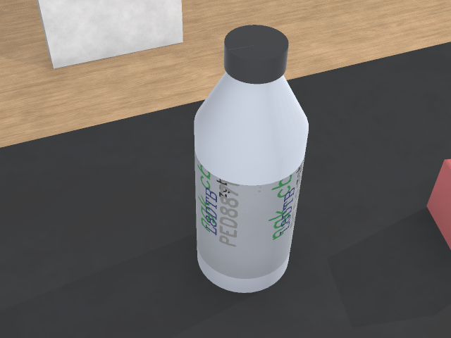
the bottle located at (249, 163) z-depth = 29.3 centimetres
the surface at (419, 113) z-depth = 49.9 centimetres
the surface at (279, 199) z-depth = 31.7 centimetres
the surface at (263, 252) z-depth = 34.5 centimetres
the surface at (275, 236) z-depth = 33.9 centimetres
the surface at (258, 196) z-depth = 31.0 centimetres
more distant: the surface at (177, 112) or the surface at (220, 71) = the surface at (220, 71)
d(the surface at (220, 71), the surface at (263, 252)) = 129.4 centimetres
